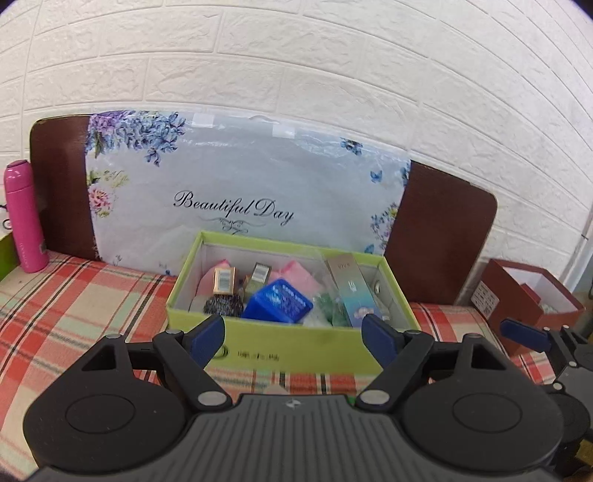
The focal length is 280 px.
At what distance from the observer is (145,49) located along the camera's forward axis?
0.897ft

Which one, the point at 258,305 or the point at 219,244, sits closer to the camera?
the point at 258,305

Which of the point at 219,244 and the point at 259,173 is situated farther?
the point at 219,244

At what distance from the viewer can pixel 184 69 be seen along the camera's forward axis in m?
0.299

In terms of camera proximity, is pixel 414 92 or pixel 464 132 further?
pixel 464 132

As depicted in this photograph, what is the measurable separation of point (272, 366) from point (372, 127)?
34.5 cm

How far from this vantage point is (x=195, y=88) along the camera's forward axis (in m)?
0.315

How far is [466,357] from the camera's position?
7.4 cm

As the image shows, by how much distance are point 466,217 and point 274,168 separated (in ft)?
1.093

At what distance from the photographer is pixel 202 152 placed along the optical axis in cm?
33.8

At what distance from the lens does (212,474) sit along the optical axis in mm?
36

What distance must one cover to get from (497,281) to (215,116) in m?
0.575

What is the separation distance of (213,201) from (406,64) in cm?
34.7

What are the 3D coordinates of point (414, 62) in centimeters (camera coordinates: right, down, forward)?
(17.7, -27.5, 30.5)

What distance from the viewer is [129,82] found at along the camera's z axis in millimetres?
295

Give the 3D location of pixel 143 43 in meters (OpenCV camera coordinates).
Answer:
(-0.214, -0.299, 0.268)

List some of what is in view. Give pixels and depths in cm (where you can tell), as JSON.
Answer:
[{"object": "pink bottle", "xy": [24, 219]}, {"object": "tall teal carton", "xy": [352, 291], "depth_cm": 34.4}, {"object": "pink pouch", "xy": [297, 276], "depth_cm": 40.0}, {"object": "blue case", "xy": [278, 302], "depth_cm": 28.5}, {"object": "dark scrubber", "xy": [222, 307], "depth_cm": 29.9}, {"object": "brown board", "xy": [445, 241], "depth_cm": 42.7}]

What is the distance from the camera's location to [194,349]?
0.334 feet
